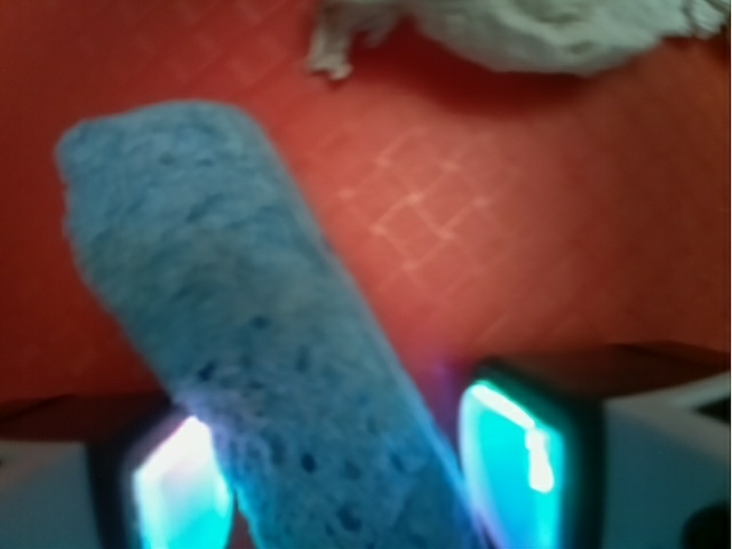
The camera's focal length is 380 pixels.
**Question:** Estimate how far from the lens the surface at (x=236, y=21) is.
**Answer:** roughly 6.5 cm

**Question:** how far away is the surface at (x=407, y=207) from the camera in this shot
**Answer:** roughly 6.8 cm

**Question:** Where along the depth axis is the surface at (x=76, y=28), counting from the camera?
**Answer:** roughly 6.4 cm

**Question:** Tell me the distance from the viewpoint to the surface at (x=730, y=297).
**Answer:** roughly 7.0 cm

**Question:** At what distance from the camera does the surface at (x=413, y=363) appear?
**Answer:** roughly 6.8 cm

